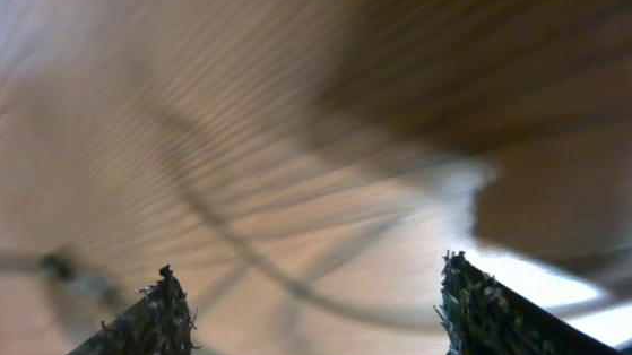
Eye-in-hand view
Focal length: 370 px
Prompt: Which sits closer to the camera, the spot at (346, 353) or the spot at (223, 313), in this frame?
Response: The spot at (346, 353)

Prompt: distance the spot at (327, 130) and the spot at (346, 353)
In metres, please.
Response: 0.095 m

Prompt: Along the viewing direction, how far away is the spot at (304, 210) (metres)?
Response: 0.145 m

Prompt: Distance from camera: which is greater, the spot at (311, 314) or the spot at (114, 198)?
Response: The spot at (114, 198)

Prompt: What is the distance between the camera and the spot at (327, 130) (metres)?
Response: 0.128 m

Prompt: What's the camera depth reading for the spot at (14, 237) (metres)?
Response: 0.407 m

Prompt: Taking depth into account, what's the distance between the spot at (14, 237) and the spot at (223, 313) (metres)?
Response: 0.361 m

